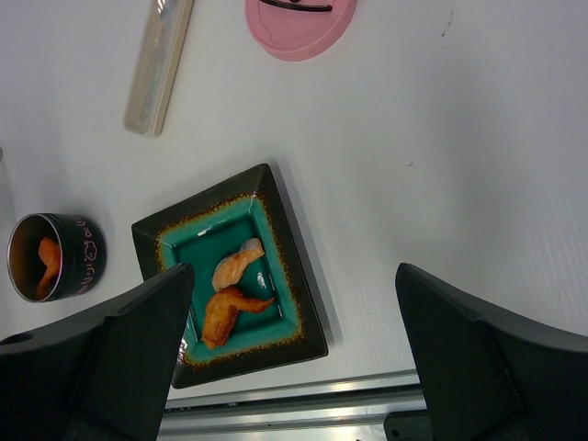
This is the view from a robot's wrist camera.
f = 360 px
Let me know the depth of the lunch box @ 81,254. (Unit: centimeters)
46.4cm
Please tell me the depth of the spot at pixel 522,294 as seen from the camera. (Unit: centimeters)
30.0cm
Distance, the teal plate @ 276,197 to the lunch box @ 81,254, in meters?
0.282m
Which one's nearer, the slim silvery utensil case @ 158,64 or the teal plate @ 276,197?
the teal plate
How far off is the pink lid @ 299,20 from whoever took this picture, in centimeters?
36.4cm
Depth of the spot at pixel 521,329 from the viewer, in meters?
0.079m
